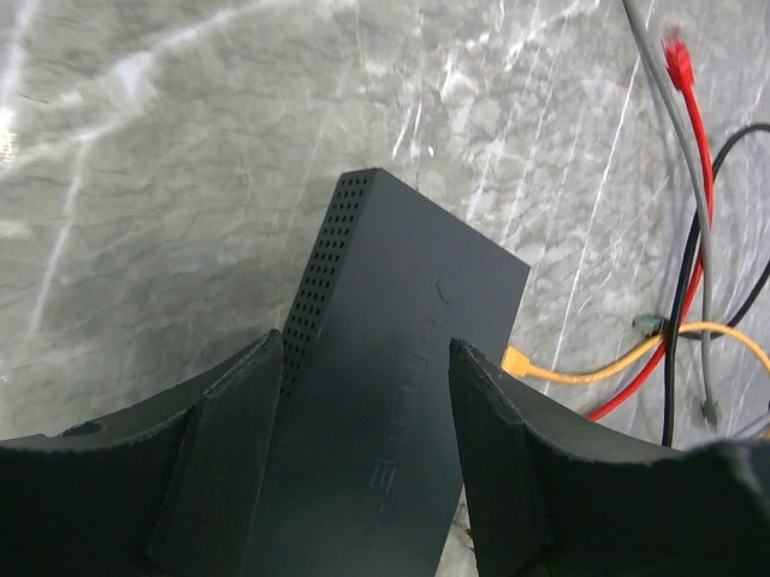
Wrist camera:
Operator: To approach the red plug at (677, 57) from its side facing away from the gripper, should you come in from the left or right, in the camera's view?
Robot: right
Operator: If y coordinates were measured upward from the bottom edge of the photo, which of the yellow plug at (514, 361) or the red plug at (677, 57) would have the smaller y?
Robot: the yellow plug
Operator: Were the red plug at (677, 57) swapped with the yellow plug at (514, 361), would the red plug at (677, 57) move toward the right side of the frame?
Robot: no
